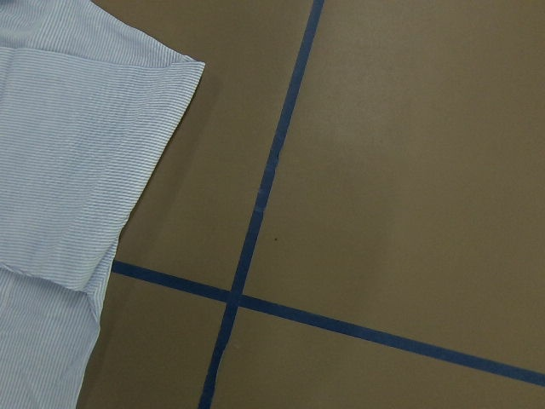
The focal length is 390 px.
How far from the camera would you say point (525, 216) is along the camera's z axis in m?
0.349

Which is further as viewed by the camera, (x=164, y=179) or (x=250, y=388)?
(x=164, y=179)

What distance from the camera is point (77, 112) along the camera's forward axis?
1.158 feet

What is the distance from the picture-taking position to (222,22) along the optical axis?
371 mm

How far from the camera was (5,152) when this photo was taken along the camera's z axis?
34.4 cm

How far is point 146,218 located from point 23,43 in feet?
0.664

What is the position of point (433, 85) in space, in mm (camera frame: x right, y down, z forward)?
(149, -110, 367)

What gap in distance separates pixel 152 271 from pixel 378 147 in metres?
0.226

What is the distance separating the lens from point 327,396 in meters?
0.319

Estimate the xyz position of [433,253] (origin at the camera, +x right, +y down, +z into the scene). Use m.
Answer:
(0.138, 0.043, 0.341)

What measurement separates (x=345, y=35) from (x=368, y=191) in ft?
0.496

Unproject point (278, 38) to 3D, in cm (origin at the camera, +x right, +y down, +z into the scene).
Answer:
(0.5, -15.5, 37.0)

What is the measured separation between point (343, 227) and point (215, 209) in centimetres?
11.3

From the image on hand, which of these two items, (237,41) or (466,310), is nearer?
(466,310)

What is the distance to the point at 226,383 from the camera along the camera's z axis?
0.319 metres

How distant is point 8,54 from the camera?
1.181 ft

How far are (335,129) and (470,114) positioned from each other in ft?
0.414

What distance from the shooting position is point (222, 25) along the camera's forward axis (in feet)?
1.217

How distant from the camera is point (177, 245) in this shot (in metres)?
0.336

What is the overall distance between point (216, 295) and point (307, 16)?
0.271 m

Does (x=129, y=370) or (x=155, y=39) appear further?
(x=155, y=39)
